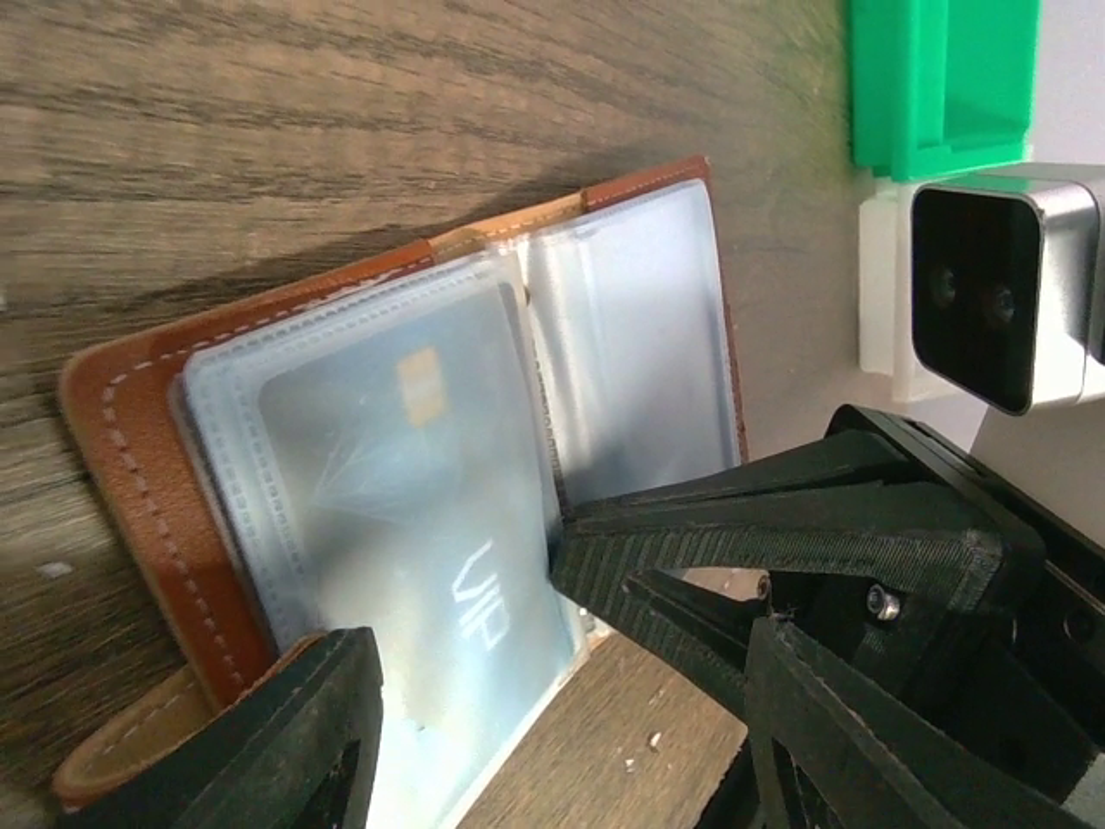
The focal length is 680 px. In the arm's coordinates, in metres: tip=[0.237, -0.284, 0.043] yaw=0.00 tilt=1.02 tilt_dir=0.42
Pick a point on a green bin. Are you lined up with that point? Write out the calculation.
Green bin: at (941, 68)
Going straight down, the gripper lands at: (418, 624)
Error right in the image ~ 0.313 m
Error up in the image ~ 0.186 m
Image right, in the arm's axes = (cos(yaw), sin(yaw)) = (cos(0.00), sin(0.00)) = (1.000, 0.000)
Image up, in the arm's axes = (-sin(yaw), cos(yaw)) = (0.000, 1.000)
Move = error right * image right + error up * image up = 0.313 * (1.000, 0.000) + 0.186 * (0.000, 1.000) = (0.313, 0.186) m
Goal = tip + move = (0.237, -0.284) + (0.313, 0.186) = (0.550, -0.098) m
Length of the move = sqrt(0.313**2 + 0.186**2) = 0.364 m
Lined up (within 0.02 m)? 0.364 >= 0.02, so no
